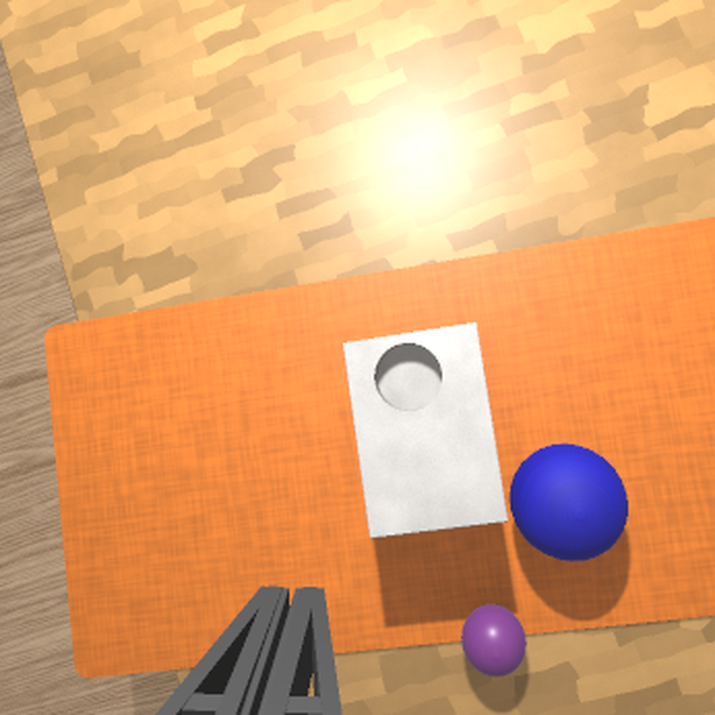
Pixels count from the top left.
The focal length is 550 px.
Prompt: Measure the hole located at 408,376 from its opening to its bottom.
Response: About 13 millimeters.

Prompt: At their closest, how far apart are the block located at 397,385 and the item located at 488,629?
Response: About 65 millimeters.

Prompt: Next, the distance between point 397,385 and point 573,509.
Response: About 117 millimeters.

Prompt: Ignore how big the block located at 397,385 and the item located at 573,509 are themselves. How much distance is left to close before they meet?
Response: About 6 millimeters.

